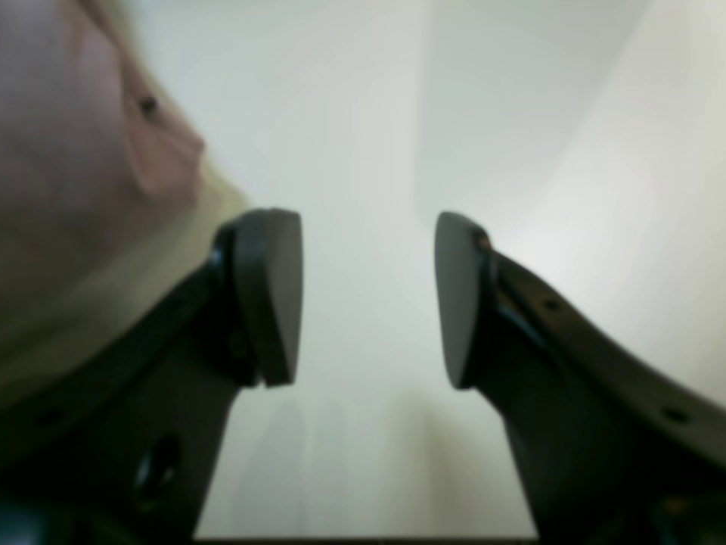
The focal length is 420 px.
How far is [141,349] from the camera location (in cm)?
6.9

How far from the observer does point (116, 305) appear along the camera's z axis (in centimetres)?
15.8

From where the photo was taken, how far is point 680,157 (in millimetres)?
250

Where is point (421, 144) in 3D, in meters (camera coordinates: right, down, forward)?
(0.030, -0.066, 0.215)

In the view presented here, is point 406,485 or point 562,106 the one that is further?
point 562,106

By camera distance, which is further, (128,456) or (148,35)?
(148,35)

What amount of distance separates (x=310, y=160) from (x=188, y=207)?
63 mm

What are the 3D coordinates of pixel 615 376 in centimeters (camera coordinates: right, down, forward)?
(3.7, 1.5, 6.0)

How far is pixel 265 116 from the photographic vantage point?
0.657 feet

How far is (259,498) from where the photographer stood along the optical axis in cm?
17.1

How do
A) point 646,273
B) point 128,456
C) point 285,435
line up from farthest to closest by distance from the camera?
1. point 646,273
2. point 285,435
3. point 128,456

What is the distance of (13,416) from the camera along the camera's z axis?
0.06 meters

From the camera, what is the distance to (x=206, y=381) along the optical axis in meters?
0.08

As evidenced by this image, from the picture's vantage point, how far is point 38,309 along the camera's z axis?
0.15 m

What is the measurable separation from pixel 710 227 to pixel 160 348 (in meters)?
0.30

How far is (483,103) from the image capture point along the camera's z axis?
0.23 m

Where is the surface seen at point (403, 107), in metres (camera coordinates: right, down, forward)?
(0.021, -0.086, 0.217)

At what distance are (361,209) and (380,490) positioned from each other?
128mm

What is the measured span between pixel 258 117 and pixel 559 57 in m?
0.18

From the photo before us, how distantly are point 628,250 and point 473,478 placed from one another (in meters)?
0.15

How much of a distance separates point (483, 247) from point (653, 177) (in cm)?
22.2

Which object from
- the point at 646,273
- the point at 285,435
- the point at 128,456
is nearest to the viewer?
the point at 128,456

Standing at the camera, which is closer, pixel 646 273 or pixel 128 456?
pixel 128 456
